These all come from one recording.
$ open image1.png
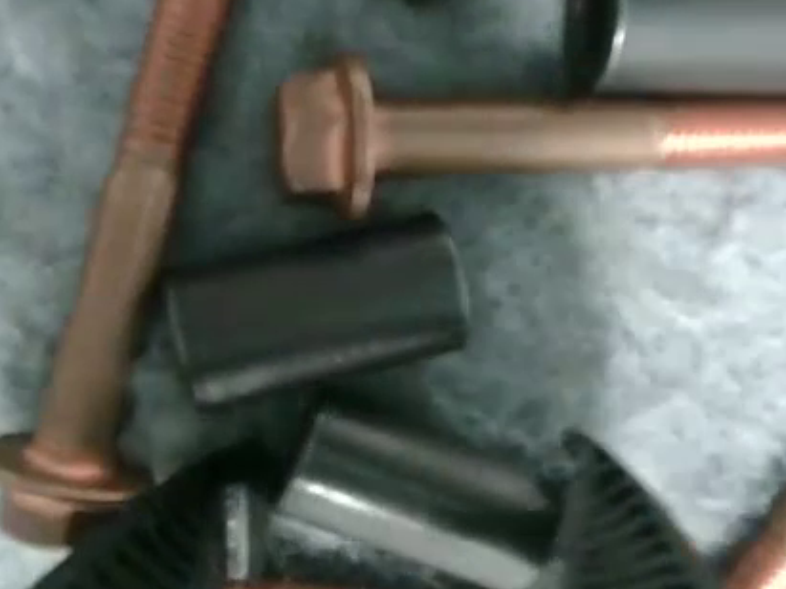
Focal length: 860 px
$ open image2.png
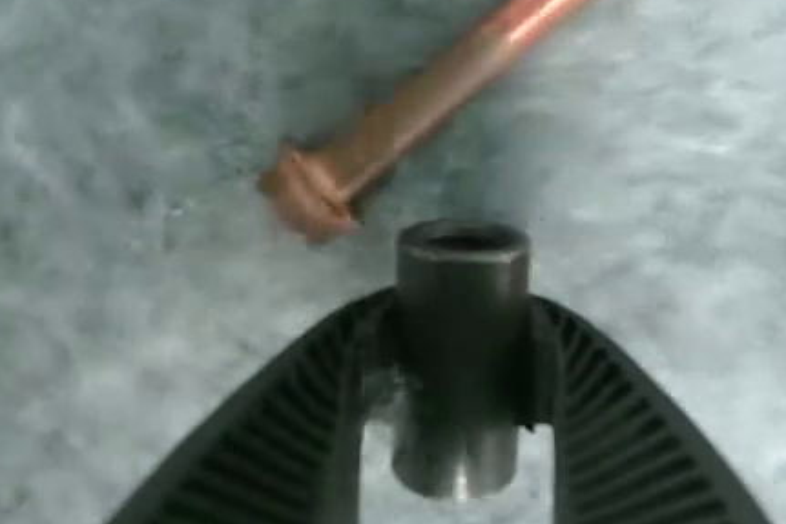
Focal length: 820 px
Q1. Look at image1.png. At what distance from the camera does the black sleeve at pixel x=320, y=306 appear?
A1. 0.097 m.

